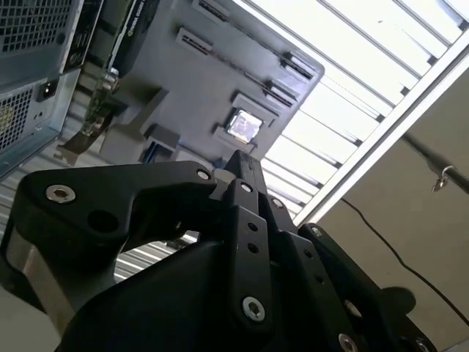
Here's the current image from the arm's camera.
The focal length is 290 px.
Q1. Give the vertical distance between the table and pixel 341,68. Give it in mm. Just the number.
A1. 0

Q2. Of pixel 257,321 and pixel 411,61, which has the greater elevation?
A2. pixel 257,321

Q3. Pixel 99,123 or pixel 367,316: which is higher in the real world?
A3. pixel 367,316

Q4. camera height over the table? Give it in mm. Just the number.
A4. 346

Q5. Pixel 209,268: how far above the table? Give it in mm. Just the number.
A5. 293

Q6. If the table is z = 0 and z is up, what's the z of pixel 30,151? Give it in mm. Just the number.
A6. 67

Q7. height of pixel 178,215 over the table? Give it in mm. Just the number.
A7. 263

